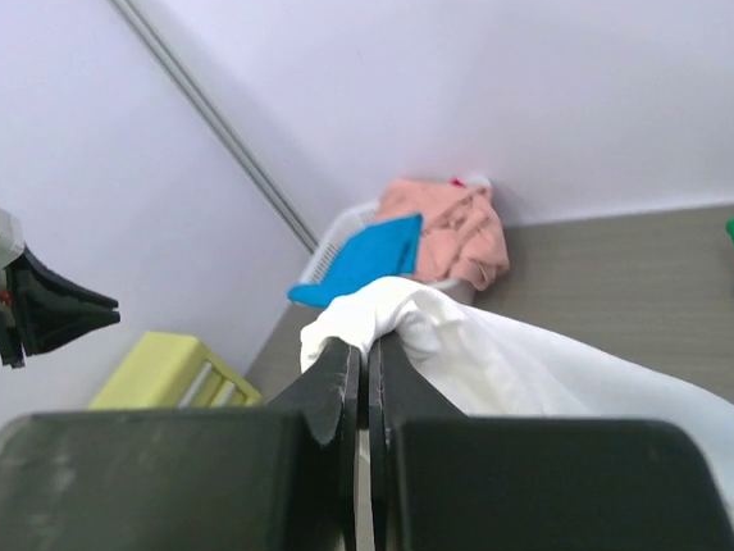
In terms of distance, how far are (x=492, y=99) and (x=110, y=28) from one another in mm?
690

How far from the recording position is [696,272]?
0.65 m

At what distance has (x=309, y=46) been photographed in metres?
0.83

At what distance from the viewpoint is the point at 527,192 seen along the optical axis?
0.86 metres

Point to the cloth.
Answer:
(542, 360)

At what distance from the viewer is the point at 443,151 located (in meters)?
0.87

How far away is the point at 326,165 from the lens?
1030 mm

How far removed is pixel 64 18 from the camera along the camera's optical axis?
2.765 ft

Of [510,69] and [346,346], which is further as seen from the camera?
[510,69]

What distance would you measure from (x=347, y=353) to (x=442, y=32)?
27.88 inches

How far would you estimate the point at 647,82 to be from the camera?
64.0cm

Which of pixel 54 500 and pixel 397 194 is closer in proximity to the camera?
pixel 54 500

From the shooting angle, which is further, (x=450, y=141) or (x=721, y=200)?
(x=450, y=141)

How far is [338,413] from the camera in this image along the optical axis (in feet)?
0.26

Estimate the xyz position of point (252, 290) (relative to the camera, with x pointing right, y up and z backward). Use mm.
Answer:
(-251, -32, -1115)

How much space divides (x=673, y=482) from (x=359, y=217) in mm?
1021

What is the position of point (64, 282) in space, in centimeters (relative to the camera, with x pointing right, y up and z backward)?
(-28.5, -0.7, -47.6)

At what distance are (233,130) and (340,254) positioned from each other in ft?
1.21
